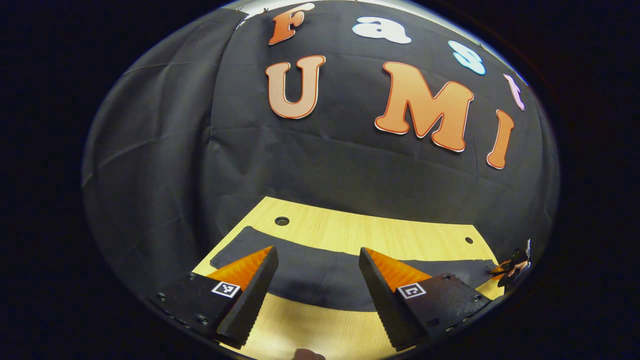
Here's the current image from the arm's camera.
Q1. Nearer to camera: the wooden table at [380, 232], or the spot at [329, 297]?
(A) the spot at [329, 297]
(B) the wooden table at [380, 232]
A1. (A)

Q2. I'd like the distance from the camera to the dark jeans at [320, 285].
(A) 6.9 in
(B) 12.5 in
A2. (B)

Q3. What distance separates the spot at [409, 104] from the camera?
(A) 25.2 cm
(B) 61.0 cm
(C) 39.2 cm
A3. (C)

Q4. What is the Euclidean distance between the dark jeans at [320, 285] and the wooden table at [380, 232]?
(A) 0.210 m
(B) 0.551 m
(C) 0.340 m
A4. (C)

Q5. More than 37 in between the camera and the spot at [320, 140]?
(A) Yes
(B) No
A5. (B)

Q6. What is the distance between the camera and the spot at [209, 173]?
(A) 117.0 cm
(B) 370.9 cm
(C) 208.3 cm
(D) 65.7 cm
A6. (D)

